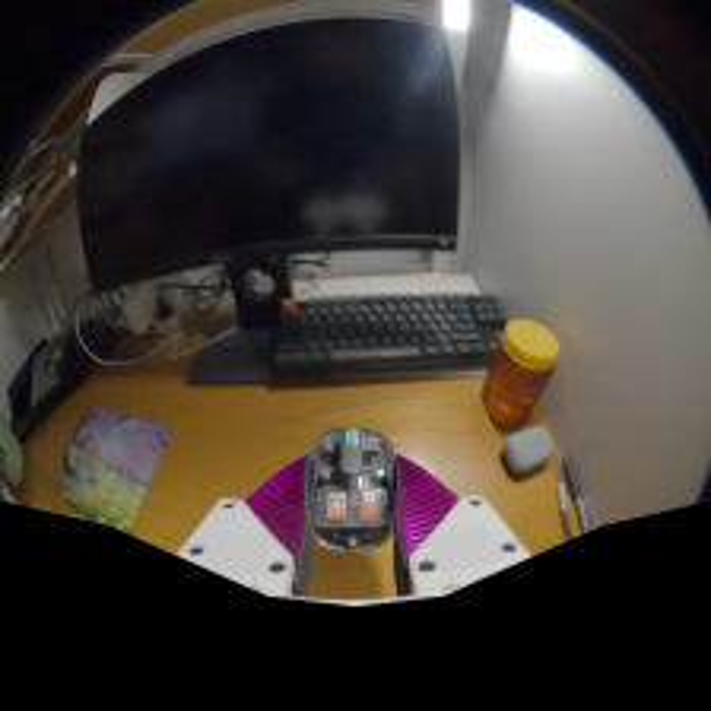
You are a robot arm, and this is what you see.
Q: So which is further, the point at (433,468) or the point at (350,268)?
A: The point at (350,268).
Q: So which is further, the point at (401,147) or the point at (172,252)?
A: The point at (172,252).
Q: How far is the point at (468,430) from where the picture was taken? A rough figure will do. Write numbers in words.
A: Thirteen inches.
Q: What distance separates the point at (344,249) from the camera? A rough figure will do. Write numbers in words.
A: Twelve inches.
